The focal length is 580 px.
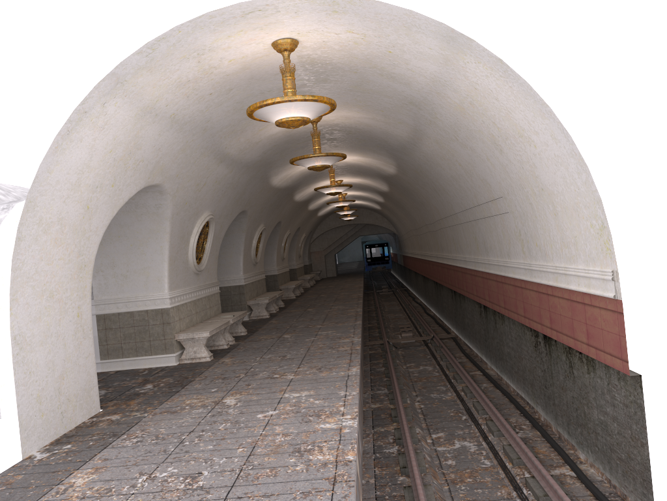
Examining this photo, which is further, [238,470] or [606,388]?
[606,388]

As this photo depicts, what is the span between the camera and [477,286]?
11.8 m

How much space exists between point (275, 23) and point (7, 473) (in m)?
4.89

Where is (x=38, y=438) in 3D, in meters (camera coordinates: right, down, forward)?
(-2.91, 1.85, 5.70)

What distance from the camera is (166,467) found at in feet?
15.8

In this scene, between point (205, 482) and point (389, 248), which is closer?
point (205, 482)

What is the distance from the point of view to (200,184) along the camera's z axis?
1002 cm

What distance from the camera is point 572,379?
6932mm

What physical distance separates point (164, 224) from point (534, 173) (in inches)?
229

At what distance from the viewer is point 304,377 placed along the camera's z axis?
7.77 meters

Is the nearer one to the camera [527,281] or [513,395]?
[527,281]

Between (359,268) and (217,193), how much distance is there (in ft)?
116

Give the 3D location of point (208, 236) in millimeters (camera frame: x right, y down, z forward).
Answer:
(-2552, -287, 11818)

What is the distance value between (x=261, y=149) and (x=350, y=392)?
233 inches

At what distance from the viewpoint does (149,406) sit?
699cm

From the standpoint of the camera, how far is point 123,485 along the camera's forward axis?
450 centimetres

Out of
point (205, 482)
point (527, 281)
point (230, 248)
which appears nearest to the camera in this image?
point (205, 482)

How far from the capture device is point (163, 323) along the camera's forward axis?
976cm

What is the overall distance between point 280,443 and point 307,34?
13.8 feet

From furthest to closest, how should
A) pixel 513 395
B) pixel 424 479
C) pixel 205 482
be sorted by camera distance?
pixel 513 395
pixel 424 479
pixel 205 482

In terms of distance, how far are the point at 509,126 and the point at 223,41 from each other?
126 inches

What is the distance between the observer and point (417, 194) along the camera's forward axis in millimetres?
15882

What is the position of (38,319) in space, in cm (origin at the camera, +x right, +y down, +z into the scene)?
(-300, 71, 587)
